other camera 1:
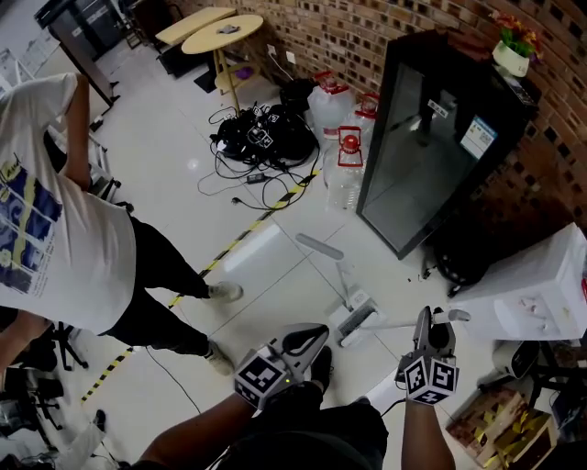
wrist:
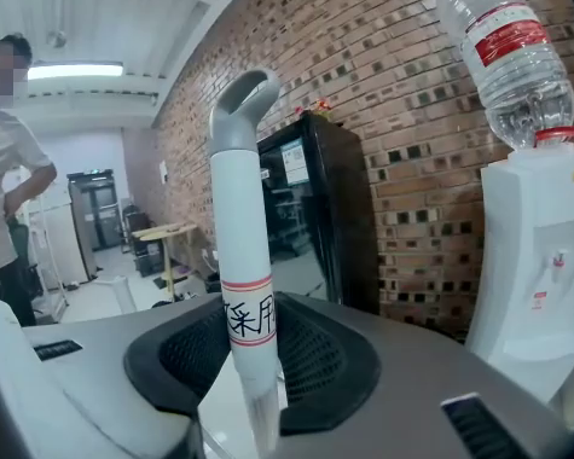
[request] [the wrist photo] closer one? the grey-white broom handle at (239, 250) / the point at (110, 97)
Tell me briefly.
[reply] The grey-white broom handle at (239, 250), I think.
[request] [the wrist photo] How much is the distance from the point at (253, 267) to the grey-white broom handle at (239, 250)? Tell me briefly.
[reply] About 10 millimetres.
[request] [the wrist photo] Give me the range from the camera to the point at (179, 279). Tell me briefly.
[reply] Somewhere near 2142 millimetres.
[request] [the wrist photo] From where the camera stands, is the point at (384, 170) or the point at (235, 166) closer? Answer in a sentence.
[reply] The point at (235, 166) is the nearer one.
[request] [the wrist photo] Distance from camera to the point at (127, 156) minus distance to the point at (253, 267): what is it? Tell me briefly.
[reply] 3496 millimetres more distance.
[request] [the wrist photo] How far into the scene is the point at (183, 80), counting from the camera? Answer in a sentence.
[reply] I'd estimate 1438 millimetres.
